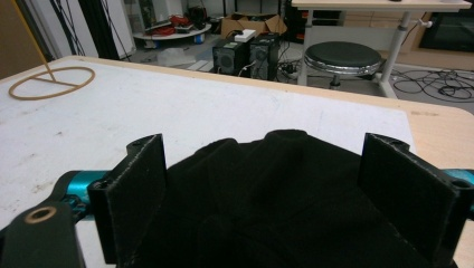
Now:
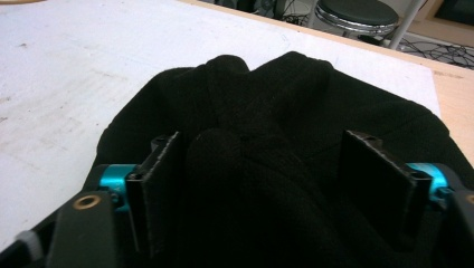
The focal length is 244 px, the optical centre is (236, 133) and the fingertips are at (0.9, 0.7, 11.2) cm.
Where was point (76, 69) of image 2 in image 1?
[103, 150]
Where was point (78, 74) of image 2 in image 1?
[105, 154]
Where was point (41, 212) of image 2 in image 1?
out of view
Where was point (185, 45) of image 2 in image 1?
[190, 116]
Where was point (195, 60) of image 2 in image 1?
[199, 130]
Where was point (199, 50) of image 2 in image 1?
[202, 120]
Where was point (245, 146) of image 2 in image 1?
[234, 225]
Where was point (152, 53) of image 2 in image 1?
[163, 127]
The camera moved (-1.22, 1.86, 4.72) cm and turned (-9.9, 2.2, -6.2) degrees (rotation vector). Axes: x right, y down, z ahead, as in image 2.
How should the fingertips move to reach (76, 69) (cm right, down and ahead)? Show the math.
Match in image 1: (103, 150)
Lens distortion: small
With the camera's turn undone = (103, 150) rotated by (9.9, -2.2, 6.2) degrees = (91, 92)
Parallax in y = 92 - 69 = 23 px
Pixels from centre = 92 - 133 = -41 px
Depth = (focal length * move down - pixels from centre * move ahead) / parallax = (244 * 1.86 - (-41) * 4.72) / 23 = (453.84 - (-193.52)) / 23 = 647.36 / 23 = 28.1 cm
Right of the camera ≈ -18.6 cm
Down from the camera ≈ -7.5 cm
Offset = (right, down, depth) - fingertips = (-18.6, -7.5, 28.1) - (0.9, 0.7, 11.2) = (-19.5, -8.2, 16.9) cm
Between the fingers? no
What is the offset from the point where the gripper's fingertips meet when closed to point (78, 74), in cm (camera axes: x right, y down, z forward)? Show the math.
Match in image 1: (105, 154)
Lens distortion: small
With the camera's turn undone = (105, 154) rotated by (9.9, -2.2, 6.2) degrees = (93, 97)
Parallax in y = 97 - 74 = 23 px
Pixels from centre = 97 - 133 = -36 px
Depth = (focal length * move down - pixels from centre * move ahead) / parallax = (244 * 1.86 - (-36) * 4.72) / 23 = (453.84 - (-169.92)) / 23 = 623.76 / 23 = 27.1 cm
Right of the camera ≈ -17.7 cm
Down from the camera ≈ -6.7 cm
Offset = (right, down, depth) - fingertips = (-17.7, -6.7, 27.1) - (0.9, 0.7, 11.2) = (-18.6, -7.4, 15.9) cm
Between the fingers? no
